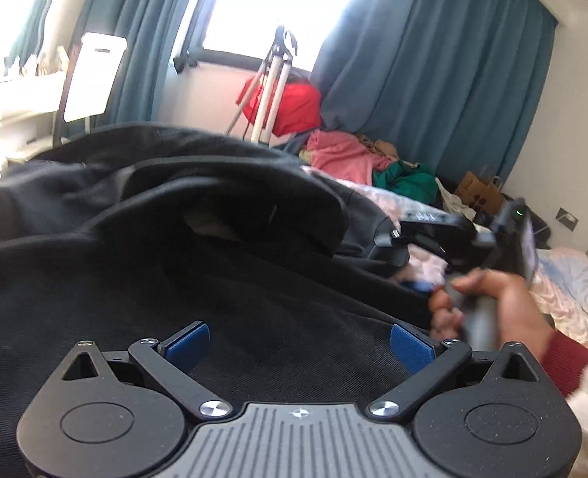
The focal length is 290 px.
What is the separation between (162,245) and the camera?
0.784 ft

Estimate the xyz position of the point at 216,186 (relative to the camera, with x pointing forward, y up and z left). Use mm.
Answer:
(262, 49, 72)

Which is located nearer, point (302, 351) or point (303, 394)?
point (303, 394)

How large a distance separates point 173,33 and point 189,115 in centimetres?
54.7

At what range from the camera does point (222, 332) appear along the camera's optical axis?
19.9 cm

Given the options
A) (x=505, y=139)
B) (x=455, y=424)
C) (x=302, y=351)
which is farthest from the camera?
(x=505, y=139)

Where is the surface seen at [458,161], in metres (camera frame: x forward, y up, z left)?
(1.824, 0.574, -1.184)

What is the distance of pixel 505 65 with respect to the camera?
1.465 meters

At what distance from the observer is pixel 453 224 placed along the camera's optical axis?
0.759 ft

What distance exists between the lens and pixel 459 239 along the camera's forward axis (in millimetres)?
232

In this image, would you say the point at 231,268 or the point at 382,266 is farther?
the point at 382,266

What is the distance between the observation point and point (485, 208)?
1.611 metres

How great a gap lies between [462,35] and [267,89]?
1.520 meters

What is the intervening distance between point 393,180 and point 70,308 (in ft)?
4.646

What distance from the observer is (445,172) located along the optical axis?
1.853 m

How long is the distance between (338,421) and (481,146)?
2.335 m

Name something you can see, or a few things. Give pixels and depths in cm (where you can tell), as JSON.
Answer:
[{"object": "white tripod", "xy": [270, 97]}, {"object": "black garment", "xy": [220, 279], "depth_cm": 24.4}, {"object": "red bag", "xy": [294, 108], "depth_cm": 126.1}, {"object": "white chair", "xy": [92, 81], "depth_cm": 88.4}, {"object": "paper bag", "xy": [481, 194], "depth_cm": 158.8}]

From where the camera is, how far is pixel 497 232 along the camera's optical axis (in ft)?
0.637
